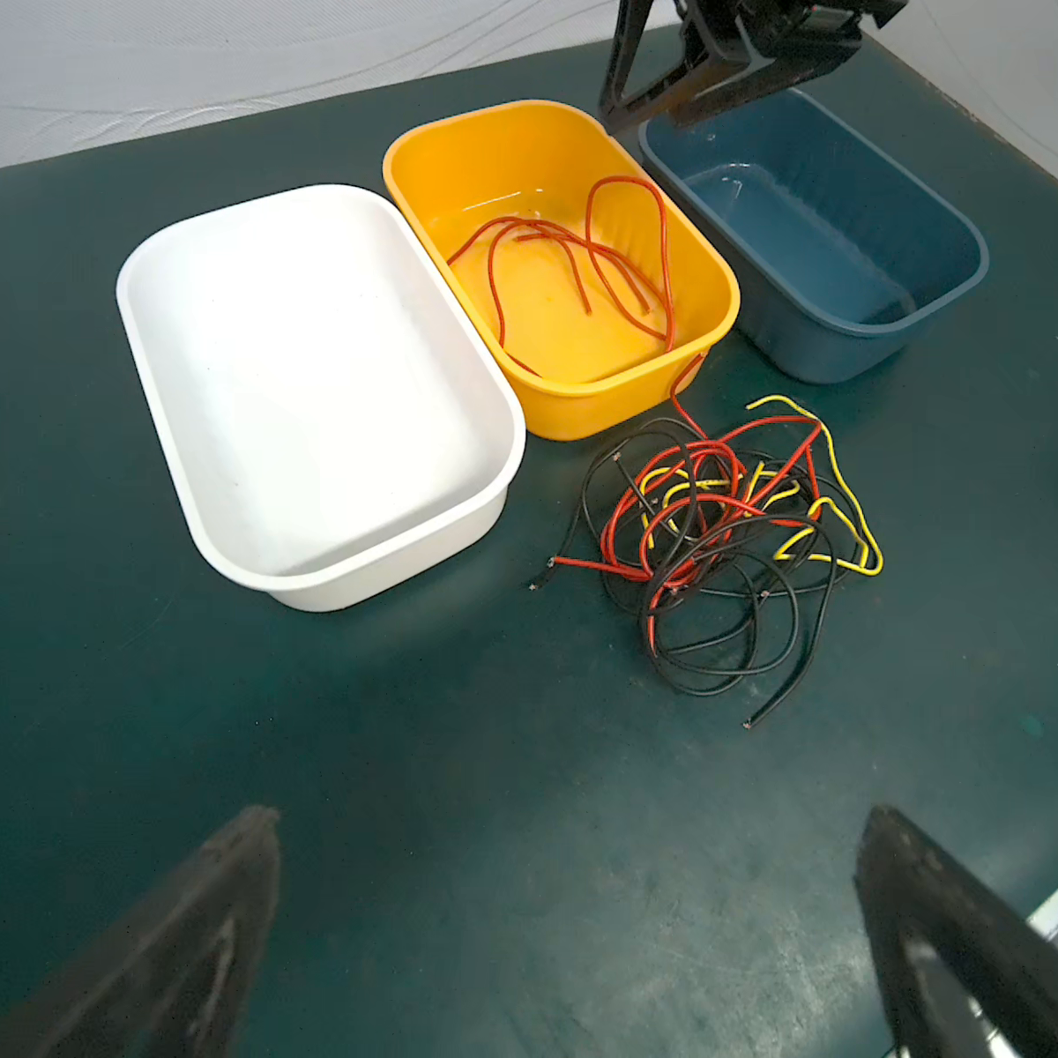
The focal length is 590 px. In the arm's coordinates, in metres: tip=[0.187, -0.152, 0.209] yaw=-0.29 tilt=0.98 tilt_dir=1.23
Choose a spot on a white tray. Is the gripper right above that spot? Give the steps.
White tray: at (336, 413)
Where the gripper would land: (523, 862)
Error right in the image: about -0.123 m
Error up in the image: about 0.235 m
Image right, in the arm's axes = (cos(yaw), sin(yaw)) = (cos(-0.29), sin(-0.29)) = (0.958, -0.286)
Image up, in the arm's axes = (-sin(yaw), cos(yaw)) = (0.286, 0.958)
Move = error right * image right + error up * image up = -0.123 * (0.958, -0.286) + 0.235 * (0.286, 0.958) = (-0.051, 0.260) m
Target = tip + move = (0.187, -0.152) + (-0.051, 0.260) = (0.136, 0.108) m
Distance to move = sqrt((-0.051)^2 + 0.260^2) = 0.265 m
Lined up (within 0.02 m)? 0.265 >= 0.02, so no
